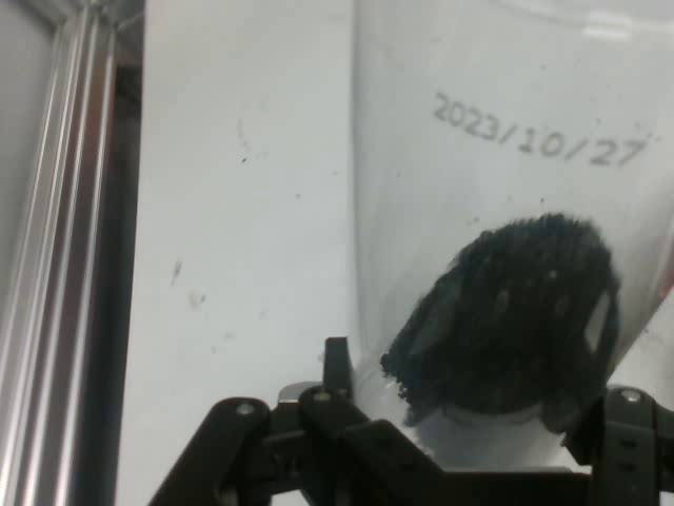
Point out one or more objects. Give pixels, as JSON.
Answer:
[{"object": "cup", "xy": [504, 158]}]

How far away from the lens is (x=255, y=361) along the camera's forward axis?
382mm

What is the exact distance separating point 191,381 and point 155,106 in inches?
11.42

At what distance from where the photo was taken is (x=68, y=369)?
560 millimetres

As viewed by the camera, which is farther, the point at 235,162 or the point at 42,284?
the point at 42,284

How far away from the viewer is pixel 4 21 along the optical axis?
0.746 meters

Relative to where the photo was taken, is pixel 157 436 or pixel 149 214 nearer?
pixel 157 436

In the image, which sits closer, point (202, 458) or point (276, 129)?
point (202, 458)

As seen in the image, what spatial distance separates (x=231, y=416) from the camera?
0.126m

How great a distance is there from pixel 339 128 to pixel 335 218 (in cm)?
7.7

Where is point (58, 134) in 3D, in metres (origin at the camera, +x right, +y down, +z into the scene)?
(-0.309, -0.131, 0.712)

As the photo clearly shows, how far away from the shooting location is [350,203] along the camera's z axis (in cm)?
40.7

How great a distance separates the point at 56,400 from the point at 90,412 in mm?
41

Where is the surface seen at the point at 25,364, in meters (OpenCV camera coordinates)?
(-0.259, 0.093, 0.534)

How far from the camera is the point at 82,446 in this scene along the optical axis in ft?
1.730

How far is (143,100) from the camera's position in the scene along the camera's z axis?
23.43 inches

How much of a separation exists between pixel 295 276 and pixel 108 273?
0.339 meters

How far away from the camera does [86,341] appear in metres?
0.596
